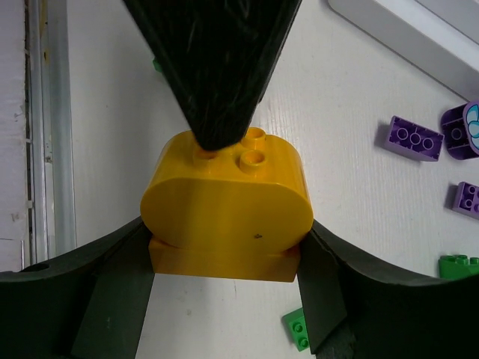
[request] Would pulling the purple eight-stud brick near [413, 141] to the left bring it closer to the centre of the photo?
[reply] Yes.
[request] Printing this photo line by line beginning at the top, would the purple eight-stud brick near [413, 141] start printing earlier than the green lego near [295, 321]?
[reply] Yes.
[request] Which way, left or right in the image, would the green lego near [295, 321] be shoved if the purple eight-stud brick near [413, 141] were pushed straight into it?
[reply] Left.
